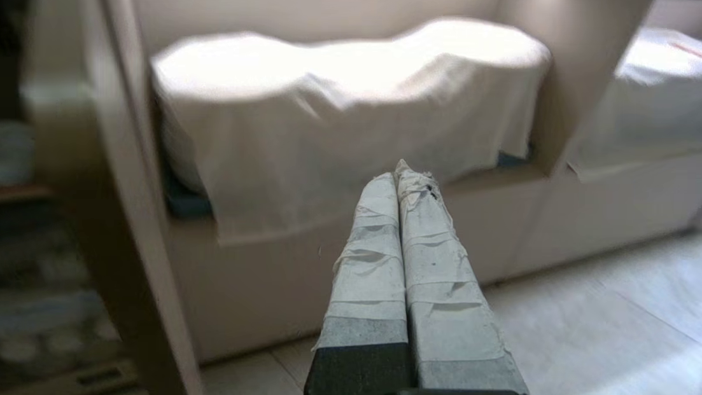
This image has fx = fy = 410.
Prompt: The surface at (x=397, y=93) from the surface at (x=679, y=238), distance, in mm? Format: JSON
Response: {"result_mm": 1386}

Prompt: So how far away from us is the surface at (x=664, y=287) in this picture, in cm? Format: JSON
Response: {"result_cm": 125.4}

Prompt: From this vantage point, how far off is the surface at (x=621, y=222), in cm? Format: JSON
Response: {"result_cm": 121.9}

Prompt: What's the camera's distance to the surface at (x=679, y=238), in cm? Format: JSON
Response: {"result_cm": 145.3}

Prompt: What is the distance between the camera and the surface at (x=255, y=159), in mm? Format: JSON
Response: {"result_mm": 681}

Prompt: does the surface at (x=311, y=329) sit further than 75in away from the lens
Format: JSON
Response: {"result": false}

